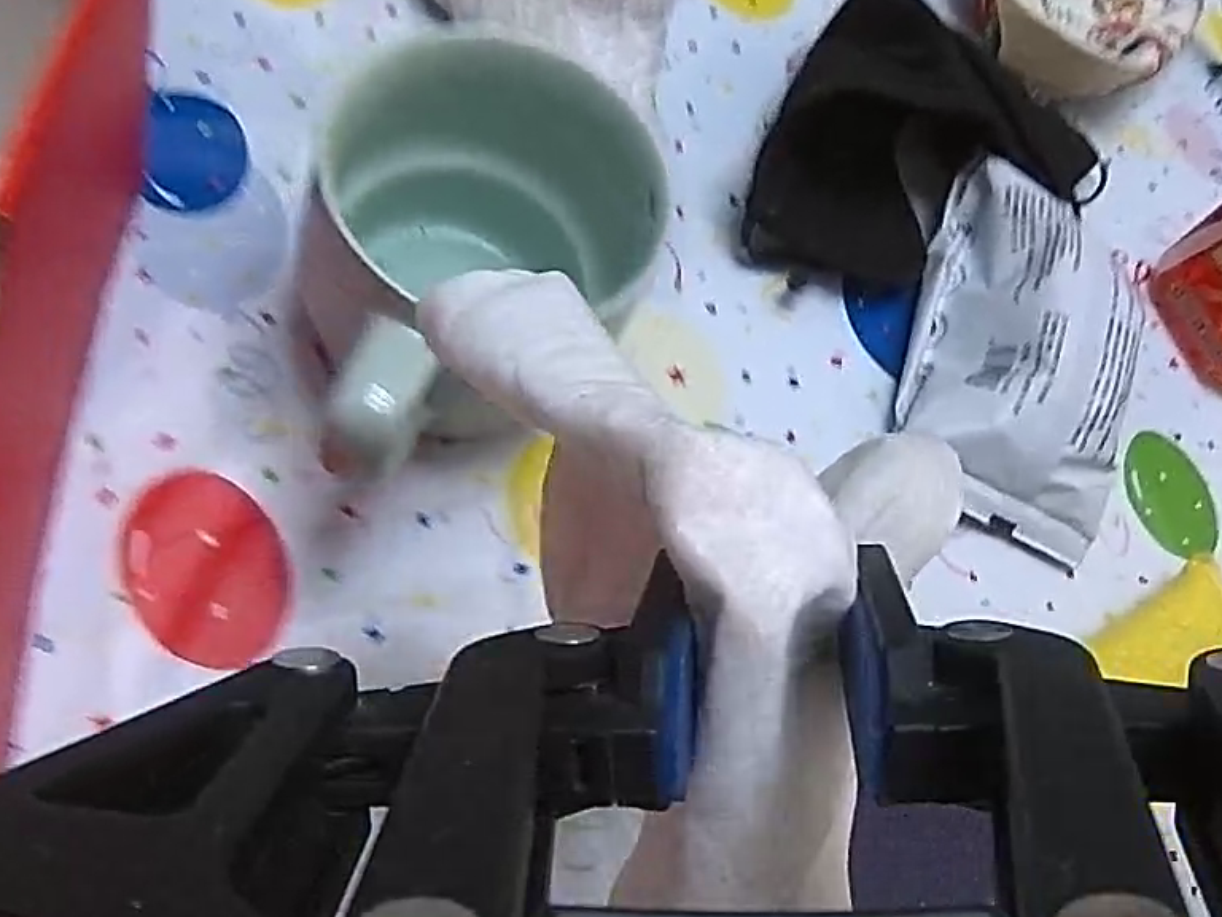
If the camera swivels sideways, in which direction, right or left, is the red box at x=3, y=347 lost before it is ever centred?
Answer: right
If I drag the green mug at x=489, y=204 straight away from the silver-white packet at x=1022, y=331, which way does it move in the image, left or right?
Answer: left
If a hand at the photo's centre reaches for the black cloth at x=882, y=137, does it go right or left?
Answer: right
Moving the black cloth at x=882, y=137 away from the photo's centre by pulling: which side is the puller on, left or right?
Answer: right
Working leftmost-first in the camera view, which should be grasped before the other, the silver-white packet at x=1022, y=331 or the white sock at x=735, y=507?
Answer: the white sock
